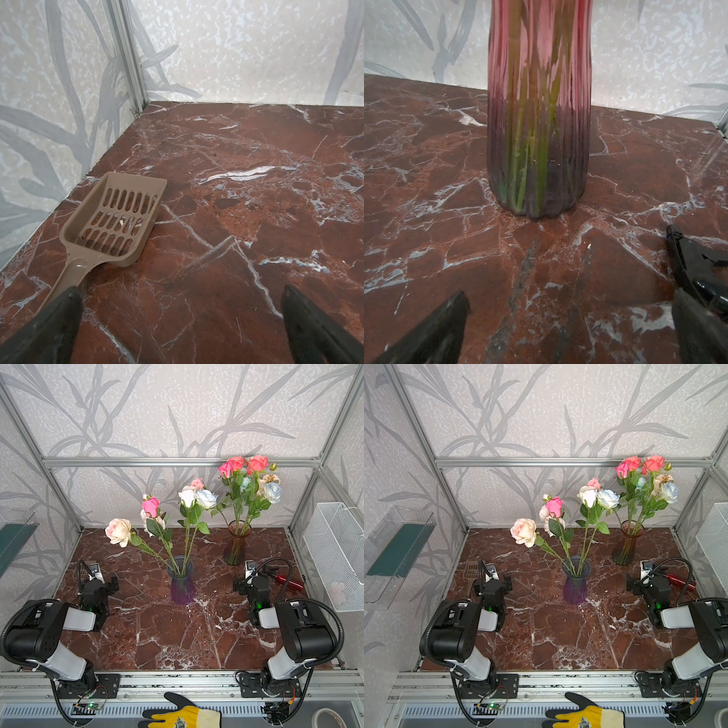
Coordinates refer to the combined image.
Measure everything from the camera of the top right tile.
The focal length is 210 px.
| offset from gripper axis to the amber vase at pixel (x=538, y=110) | 1.8 centimetres to the left / 6.6 centimetres up. |
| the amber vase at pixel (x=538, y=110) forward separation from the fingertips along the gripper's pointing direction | 8.8 centimetres. |
